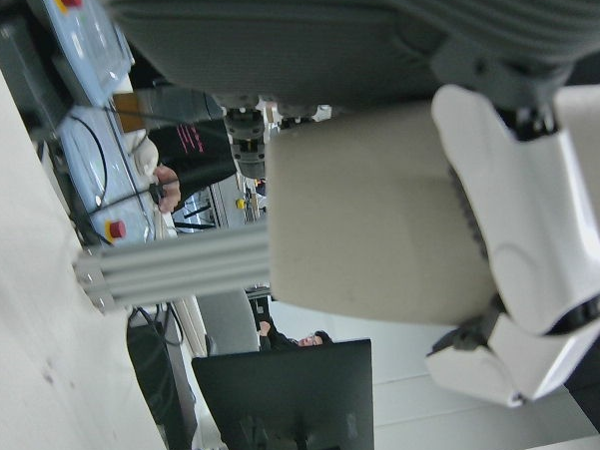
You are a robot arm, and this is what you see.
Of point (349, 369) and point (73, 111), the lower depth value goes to point (73, 111).
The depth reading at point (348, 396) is 887 millimeters.
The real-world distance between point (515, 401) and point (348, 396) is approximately 837 millimeters.
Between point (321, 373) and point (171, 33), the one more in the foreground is point (171, 33).
